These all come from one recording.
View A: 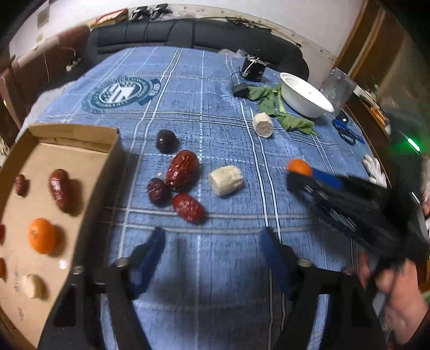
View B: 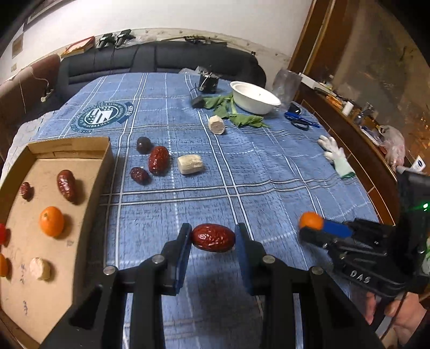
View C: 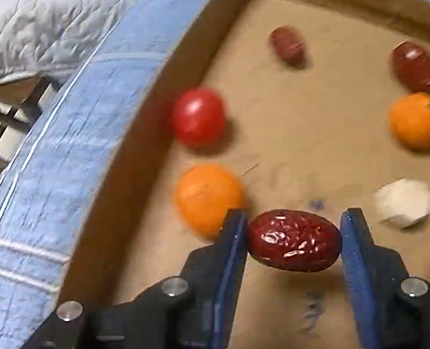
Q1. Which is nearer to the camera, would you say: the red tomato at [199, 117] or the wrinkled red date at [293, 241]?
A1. the wrinkled red date

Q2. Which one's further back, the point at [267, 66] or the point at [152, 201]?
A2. the point at [267, 66]

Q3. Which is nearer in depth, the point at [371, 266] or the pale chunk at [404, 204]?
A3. the point at [371, 266]

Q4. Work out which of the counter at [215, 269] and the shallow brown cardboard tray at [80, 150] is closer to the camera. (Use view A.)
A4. the counter

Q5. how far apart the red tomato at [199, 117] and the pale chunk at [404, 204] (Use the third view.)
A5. 112 mm

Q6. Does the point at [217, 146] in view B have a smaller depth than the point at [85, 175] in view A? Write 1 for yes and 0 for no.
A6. 0

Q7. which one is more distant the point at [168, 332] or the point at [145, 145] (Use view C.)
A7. the point at [145, 145]

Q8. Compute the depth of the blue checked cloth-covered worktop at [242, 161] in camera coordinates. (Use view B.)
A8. 270 mm

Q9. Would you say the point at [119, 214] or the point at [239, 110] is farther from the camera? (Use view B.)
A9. the point at [239, 110]

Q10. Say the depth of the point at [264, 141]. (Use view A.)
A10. 227 mm

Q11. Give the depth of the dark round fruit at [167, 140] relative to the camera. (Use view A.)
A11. 174 mm

